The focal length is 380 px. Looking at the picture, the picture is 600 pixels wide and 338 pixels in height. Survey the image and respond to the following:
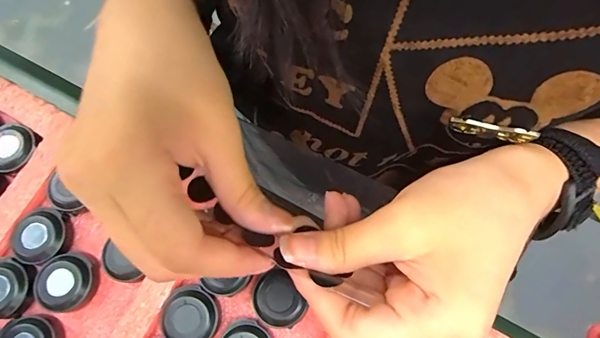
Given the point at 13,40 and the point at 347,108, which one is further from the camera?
the point at 13,40

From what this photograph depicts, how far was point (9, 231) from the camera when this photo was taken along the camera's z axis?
208 millimetres

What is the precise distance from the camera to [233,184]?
146mm

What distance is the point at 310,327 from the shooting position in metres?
0.198

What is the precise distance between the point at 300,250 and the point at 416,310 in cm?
4.6

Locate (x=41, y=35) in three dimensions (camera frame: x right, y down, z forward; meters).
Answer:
(-0.805, -0.414, 1.181)

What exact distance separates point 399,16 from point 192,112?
0.280 ft

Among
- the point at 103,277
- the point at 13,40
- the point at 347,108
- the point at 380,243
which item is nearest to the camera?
the point at 380,243

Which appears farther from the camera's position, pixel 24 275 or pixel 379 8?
pixel 24 275

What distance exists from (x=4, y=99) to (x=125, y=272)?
0.441 feet

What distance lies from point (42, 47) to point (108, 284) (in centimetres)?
127.1

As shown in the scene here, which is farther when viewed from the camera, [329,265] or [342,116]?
[342,116]

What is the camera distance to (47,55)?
118.2 cm

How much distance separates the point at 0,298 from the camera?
196mm

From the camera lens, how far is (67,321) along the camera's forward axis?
20.2cm

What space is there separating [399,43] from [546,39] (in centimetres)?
4.9

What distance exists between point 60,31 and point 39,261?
4.199 feet

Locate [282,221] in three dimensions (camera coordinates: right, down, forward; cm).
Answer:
(-0.7, 2.1, 15.1)

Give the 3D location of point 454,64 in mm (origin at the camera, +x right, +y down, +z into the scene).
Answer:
(59, -40, 144)

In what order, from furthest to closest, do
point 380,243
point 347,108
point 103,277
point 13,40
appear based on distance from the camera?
1. point 13,40
2. point 103,277
3. point 347,108
4. point 380,243

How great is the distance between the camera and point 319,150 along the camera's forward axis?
227mm

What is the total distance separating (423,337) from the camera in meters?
0.124

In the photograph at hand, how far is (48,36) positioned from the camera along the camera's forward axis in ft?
3.904
